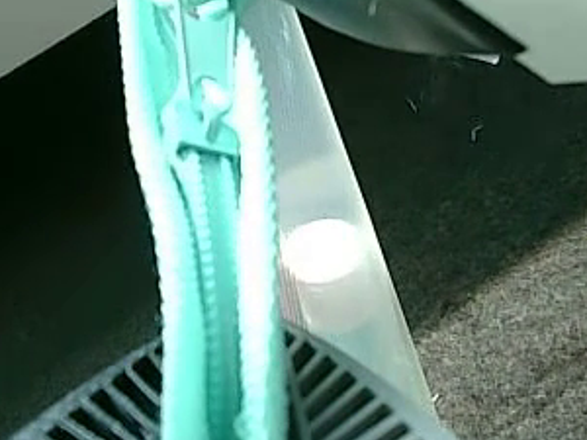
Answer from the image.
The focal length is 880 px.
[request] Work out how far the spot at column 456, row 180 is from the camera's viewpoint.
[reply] 14.7in.
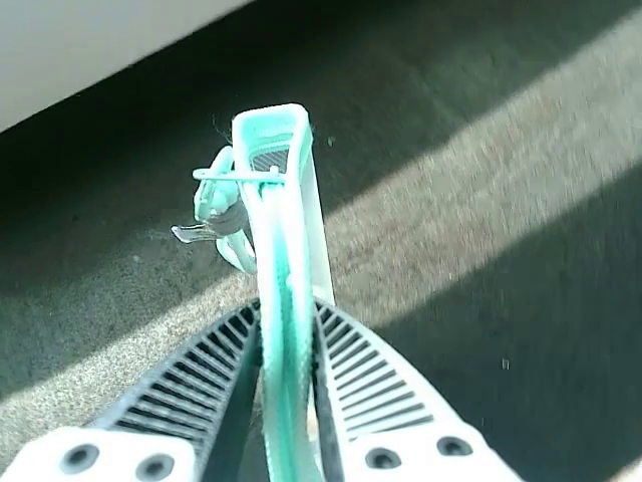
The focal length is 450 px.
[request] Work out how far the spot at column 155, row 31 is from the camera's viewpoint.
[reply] 17.1in.
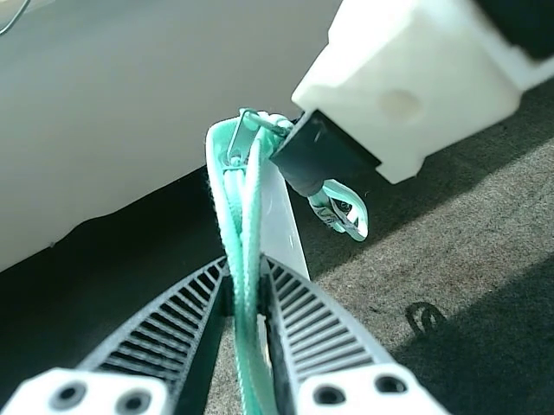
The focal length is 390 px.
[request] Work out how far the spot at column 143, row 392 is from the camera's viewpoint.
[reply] 2.8in.
